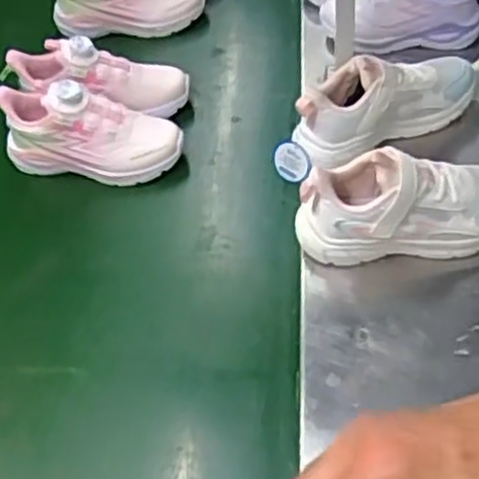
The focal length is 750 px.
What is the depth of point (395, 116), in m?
0.805
